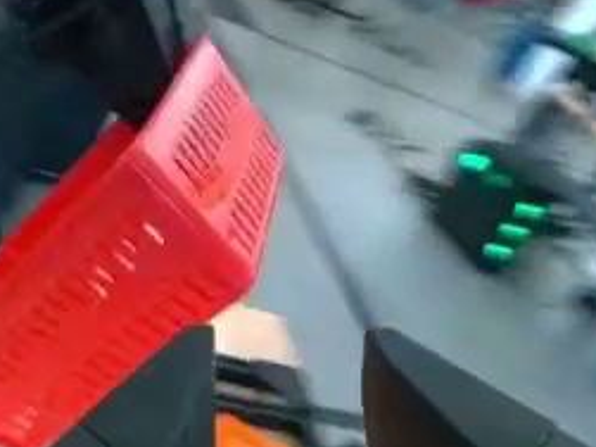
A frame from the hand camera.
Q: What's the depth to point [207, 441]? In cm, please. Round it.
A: 10 cm.
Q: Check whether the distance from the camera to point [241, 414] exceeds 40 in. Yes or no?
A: no
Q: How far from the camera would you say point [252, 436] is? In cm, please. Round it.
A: Its depth is about 64 cm.
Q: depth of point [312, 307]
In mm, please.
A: Roughly 2612 mm.
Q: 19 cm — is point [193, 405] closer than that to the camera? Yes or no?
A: yes
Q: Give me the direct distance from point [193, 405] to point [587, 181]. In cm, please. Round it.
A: Roughly 373 cm in a straight line.
